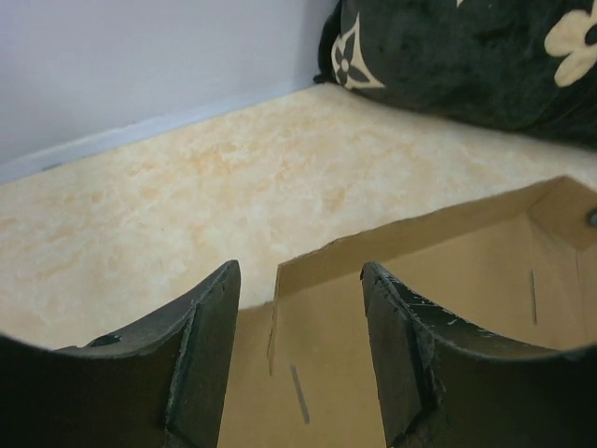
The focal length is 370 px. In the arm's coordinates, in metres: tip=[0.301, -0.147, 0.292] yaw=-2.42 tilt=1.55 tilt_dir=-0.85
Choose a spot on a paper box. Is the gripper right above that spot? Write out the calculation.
Paper box: pixel (449, 280)
Spot straight below the gripper: (308, 390)
Offset right in the image ≈ 0.130 m
Offset up in the image ≈ 0.091 m
Image right, in the arm's axes = (cos(yaw), sin(yaw)) = (cos(-2.42), sin(-2.42)) = (-0.751, -0.661)
Image up, in the arm's axes = (-sin(yaw), cos(yaw)) = (0.661, -0.751)
Move = offset right · image right + offset up · image up = 0.130 · (-0.751, -0.661) + 0.091 · (0.661, -0.751) = (-0.037, -0.154) m
Target = tip + move = (0.301, -0.147) + (-0.037, -0.154) = (0.264, -0.301) m
Length of the move = √((-0.037)² + (-0.154)²) = 0.158 m
Lined up (within 0.02 m)? 0.158 ≥ 0.02, so no
